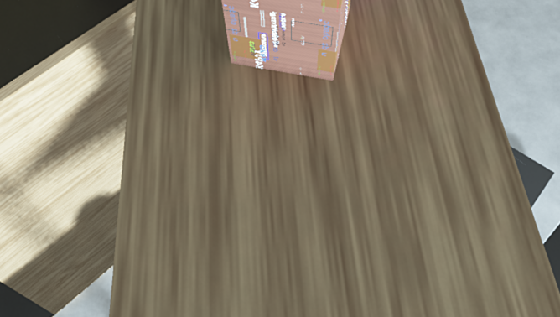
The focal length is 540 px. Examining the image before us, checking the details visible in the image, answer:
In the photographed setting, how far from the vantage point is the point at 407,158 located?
0.335m

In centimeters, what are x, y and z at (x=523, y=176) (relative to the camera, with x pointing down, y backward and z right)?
(3.1, -95.5, 42.7)

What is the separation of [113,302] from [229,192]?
0.292 ft

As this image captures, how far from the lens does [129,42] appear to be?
86.4cm

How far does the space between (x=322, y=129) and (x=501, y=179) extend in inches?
4.42

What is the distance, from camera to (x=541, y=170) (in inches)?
37.79

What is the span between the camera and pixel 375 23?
39.0 centimetres

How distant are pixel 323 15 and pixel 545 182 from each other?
781 millimetres

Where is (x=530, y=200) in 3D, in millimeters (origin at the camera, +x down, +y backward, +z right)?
(72, -932, 428)

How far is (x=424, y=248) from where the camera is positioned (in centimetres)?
30.7

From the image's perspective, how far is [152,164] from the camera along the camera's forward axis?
33.7cm

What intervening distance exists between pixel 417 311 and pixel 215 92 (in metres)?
0.186

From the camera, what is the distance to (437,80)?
14.31 inches

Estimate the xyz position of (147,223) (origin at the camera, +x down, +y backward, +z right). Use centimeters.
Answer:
(3.8, -31.8, -7.8)

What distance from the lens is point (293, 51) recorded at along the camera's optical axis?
347 millimetres

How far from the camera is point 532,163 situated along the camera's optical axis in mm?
967
